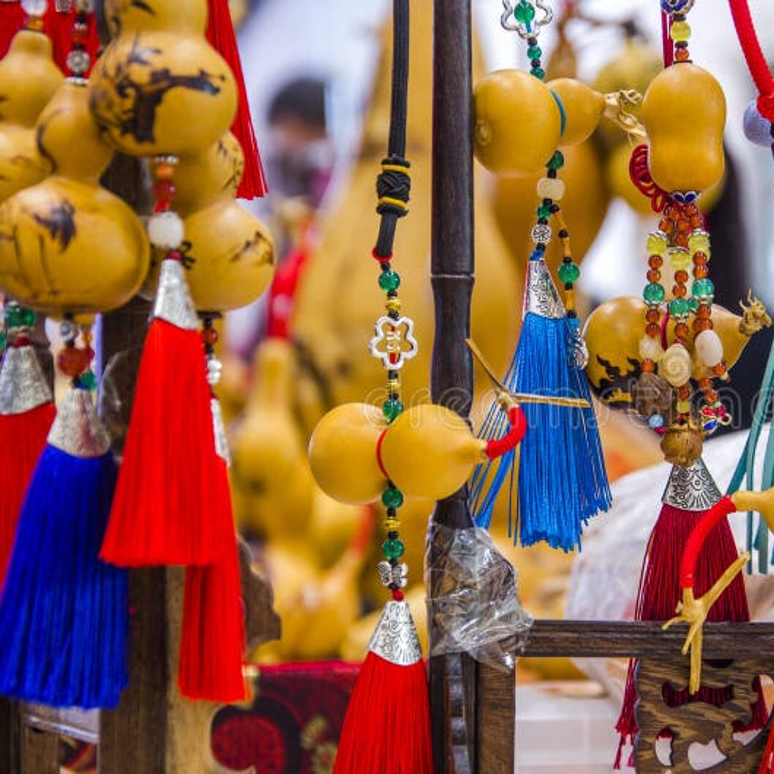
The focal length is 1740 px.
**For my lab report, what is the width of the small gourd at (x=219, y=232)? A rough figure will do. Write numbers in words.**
four centimetres

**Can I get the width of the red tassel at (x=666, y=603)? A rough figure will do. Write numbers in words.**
four centimetres

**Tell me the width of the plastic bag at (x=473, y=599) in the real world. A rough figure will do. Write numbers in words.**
three centimetres

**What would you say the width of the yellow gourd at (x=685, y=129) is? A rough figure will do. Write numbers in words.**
three centimetres

